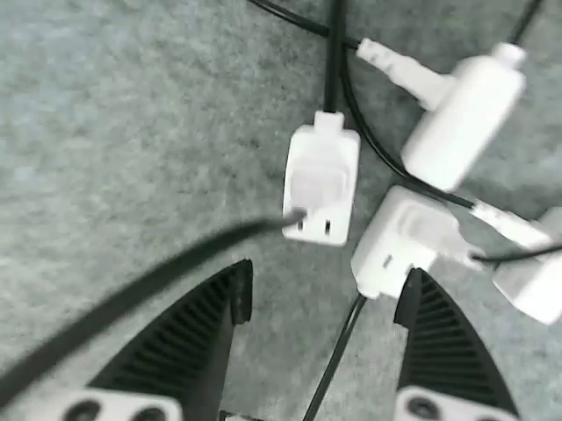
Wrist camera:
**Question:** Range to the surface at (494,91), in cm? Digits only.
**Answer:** 14.1

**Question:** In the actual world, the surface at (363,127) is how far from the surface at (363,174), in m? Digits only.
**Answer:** 0.024

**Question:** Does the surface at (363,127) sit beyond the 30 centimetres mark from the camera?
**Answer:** No

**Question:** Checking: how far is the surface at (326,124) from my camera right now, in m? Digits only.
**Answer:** 0.149

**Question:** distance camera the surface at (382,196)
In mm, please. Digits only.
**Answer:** 192

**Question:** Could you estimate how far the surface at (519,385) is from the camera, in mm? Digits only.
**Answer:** 242

